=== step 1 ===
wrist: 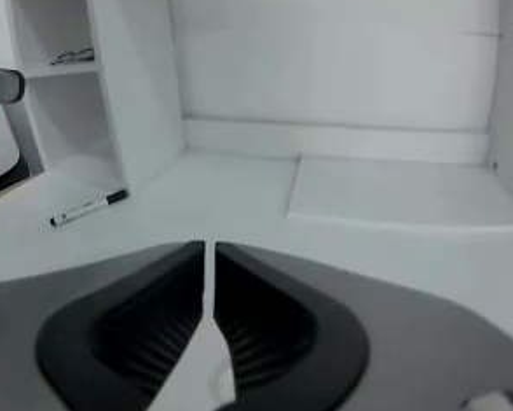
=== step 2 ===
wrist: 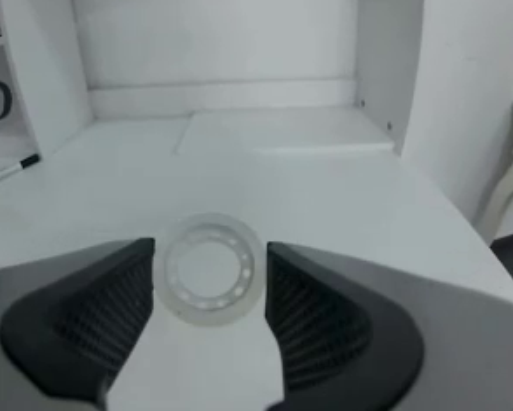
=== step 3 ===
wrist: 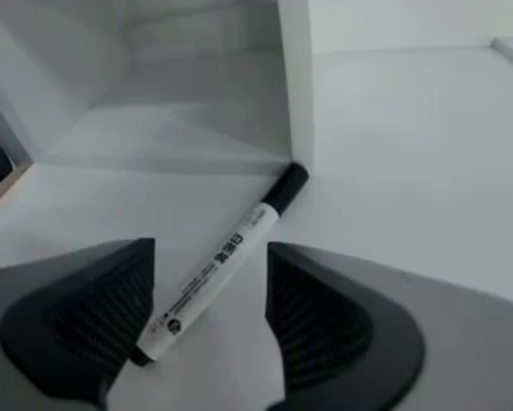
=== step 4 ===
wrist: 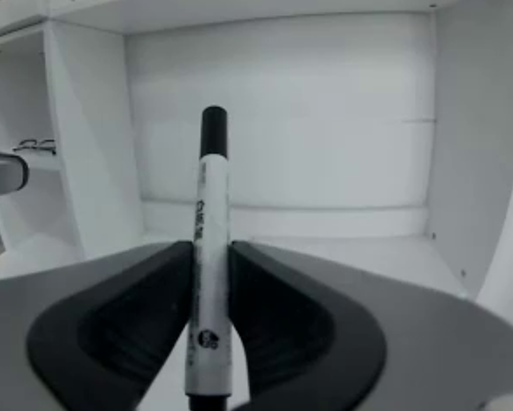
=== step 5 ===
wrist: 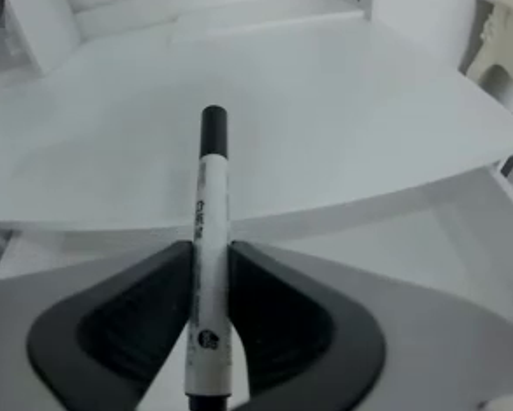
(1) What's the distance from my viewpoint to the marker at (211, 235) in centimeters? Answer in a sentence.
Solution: The depth is 11.8 cm.
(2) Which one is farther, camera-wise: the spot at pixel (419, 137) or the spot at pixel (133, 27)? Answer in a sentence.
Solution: The spot at pixel (133, 27) is further.
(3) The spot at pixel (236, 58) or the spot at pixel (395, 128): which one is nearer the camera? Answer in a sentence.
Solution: Pretty sure it's the spot at pixel (395, 128).
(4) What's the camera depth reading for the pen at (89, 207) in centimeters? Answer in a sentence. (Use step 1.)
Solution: Its depth is about 43.1 cm.
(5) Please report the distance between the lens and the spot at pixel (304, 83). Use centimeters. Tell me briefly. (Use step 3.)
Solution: Somewhere near 13.5 cm.
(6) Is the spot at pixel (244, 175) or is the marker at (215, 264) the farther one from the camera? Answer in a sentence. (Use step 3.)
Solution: The spot at pixel (244, 175) sits farther back.
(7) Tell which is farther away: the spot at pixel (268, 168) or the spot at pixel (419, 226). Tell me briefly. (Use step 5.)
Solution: Probably the spot at pixel (419, 226).
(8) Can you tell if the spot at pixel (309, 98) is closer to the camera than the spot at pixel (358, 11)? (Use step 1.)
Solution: nope
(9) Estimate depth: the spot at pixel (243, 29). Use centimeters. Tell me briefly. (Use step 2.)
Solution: Estimated at 49.8 cm.
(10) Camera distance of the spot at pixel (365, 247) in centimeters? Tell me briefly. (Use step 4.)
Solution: Roughly 59.7 cm.
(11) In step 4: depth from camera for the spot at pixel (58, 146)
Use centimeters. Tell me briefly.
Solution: Roughly 35.9 cm.
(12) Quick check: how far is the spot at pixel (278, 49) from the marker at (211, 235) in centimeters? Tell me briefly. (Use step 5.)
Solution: Close to 36.0 cm.
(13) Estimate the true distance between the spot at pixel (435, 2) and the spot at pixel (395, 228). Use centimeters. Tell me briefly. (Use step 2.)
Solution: Just about 33.3 cm.
